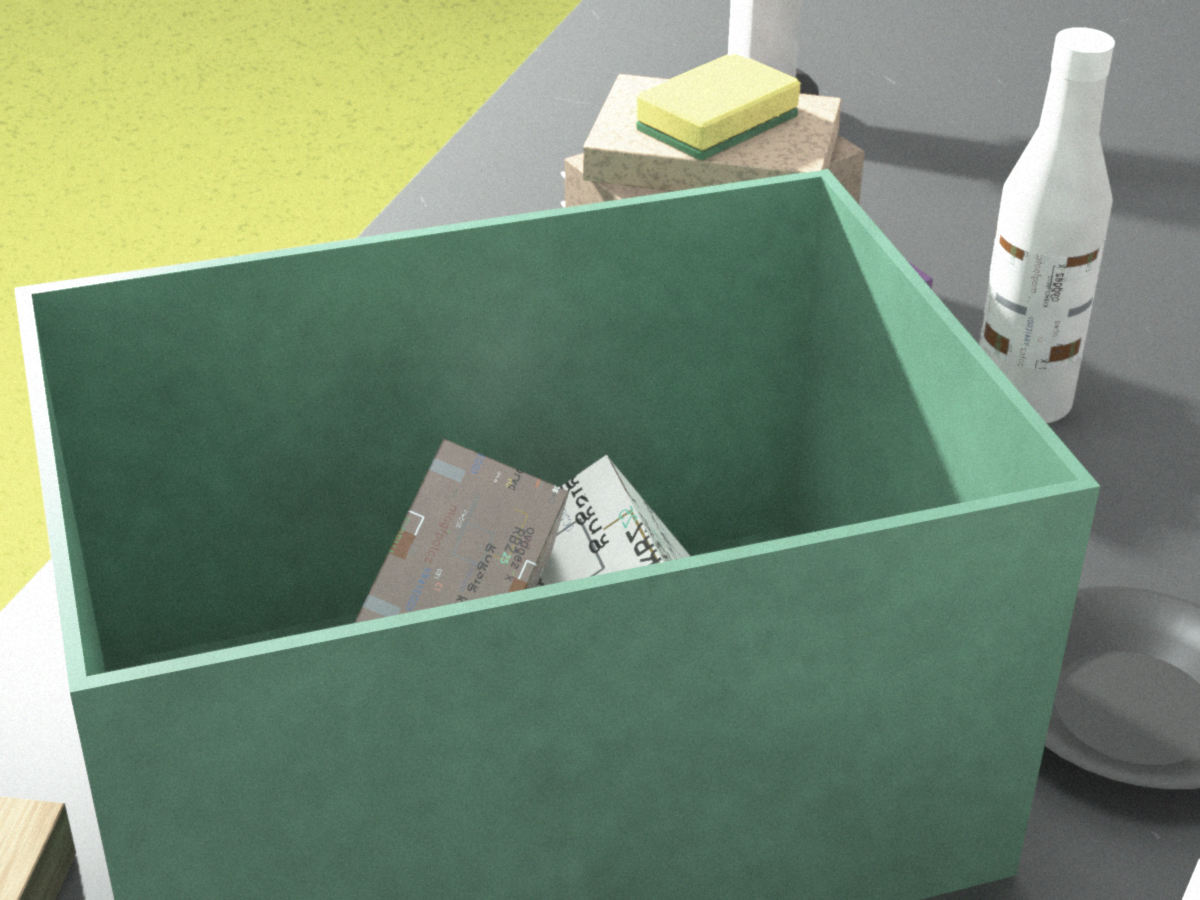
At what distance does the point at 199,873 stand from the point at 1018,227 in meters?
0.596

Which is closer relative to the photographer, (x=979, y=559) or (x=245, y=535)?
(x=979, y=559)

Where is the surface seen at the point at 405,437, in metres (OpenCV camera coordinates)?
(-0.095, -0.006, 0.920)

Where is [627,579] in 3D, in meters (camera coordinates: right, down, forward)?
(0.010, 0.046, 0.667)

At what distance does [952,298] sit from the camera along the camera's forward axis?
123.2cm

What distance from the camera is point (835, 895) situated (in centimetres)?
81.2

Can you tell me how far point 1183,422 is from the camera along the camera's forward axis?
3.689ft

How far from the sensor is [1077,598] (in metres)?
0.967

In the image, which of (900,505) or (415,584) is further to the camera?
(900,505)

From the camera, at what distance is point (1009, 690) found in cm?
76.8

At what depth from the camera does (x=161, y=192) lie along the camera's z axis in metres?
3.125

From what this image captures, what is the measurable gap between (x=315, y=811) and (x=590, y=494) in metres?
0.256

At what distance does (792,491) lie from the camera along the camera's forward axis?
1020mm

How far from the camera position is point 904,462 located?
87.0cm

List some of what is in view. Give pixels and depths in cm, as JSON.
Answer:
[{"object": "plate", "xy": [1131, 688], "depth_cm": 93.6}, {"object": "bottle", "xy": [1053, 234], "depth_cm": 104.4}]

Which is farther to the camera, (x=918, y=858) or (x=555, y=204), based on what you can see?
(x=555, y=204)

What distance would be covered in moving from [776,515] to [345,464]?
0.808 ft

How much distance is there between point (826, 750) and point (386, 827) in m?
0.179
